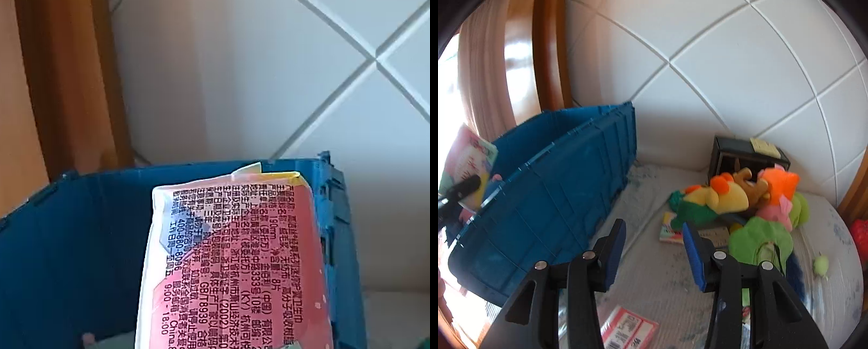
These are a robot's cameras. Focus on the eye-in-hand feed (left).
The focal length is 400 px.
Measure how far the point at column 9, row 119 and the point at column 109, row 265 are from each other.
A: 108.1 inches B: 25.9 inches C: 52.9 inches D: 12.6 inches
D

Measure how far the point at column 31, row 35 and the point at column 215, row 32 are from each other.
A: 12.5 inches B: 19.6 inches
A

Measure how far the point at column 81, row 156 and the point at column 7, row 1 are from each other.
A: 12.8 inches B: 6.9 inches C: 2.0 inches D: 3.7 inches
A

From where this photo was taken, how far away is the point at column 109, row 265?
A: 8.5 inches B: 25.4 inches C: 14.7 inches D: 4.9 inches
B

Estimate how far from the lens the point at column 7, row 1 is.
A: 36.8 inches B: 22.5 inches
B

camera to the point at column 9, row 119 distance pls
A: 50.5 inches B: 25.1 inches
B

depth from camera for the point at column 215, row 32
A: 5.4 inches B: 26.4 inches C: 9.1 inches D: 15.5 inches
B

